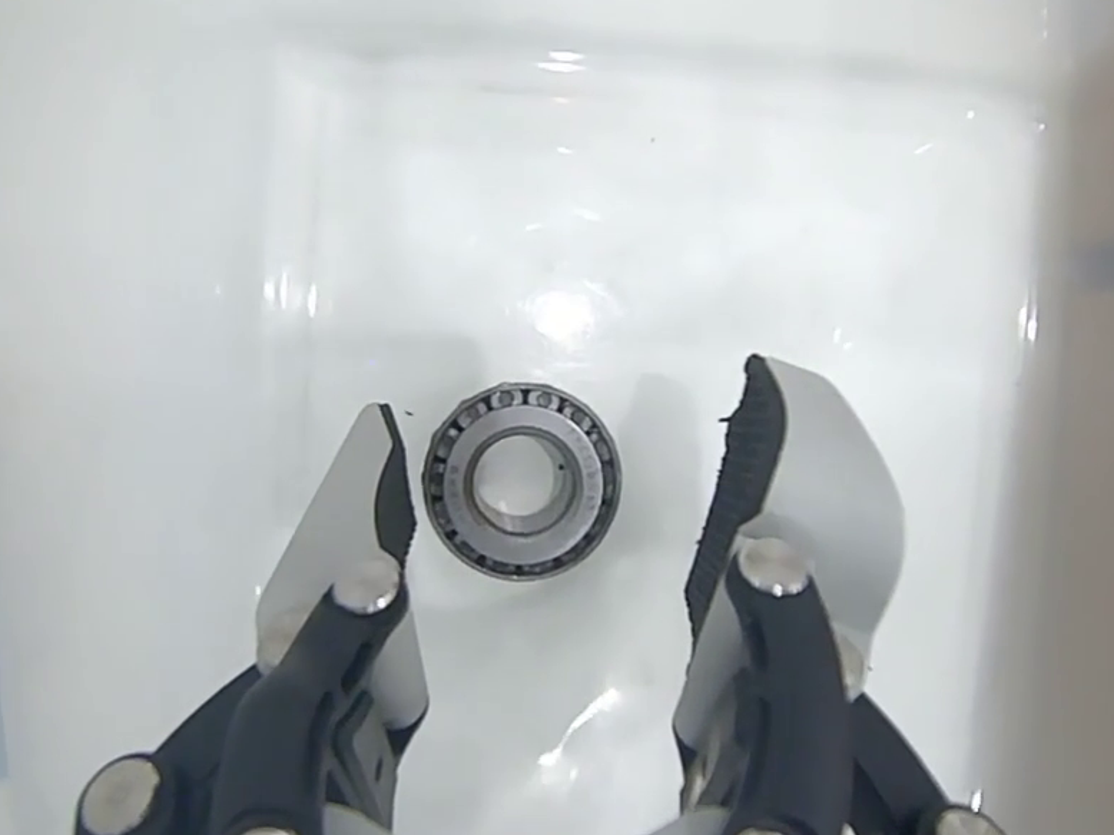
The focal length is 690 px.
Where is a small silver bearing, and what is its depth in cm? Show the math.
Location: (521, 473)
Opposite edges: (522, 384), (522, 579)
Apparent size = 579 − 384 = 195 px
True size ≈ 3.9 cm
Depth = focal length × true size ÷ apparent size = 690 × 3.9 ÷ 195 = 13.8 cm
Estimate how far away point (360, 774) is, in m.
0.075
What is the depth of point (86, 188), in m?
0.132
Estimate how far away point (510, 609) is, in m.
0.146
